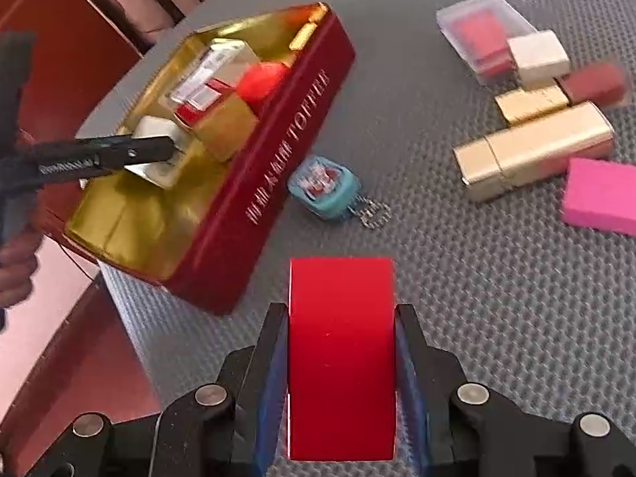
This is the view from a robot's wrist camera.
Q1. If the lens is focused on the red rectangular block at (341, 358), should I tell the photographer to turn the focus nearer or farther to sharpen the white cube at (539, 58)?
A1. Farther.

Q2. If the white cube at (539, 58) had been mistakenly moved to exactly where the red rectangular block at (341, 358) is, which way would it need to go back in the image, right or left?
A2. Right.

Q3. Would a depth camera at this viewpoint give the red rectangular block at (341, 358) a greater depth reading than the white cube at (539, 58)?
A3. No.

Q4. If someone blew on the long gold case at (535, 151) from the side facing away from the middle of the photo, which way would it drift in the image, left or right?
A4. Left.

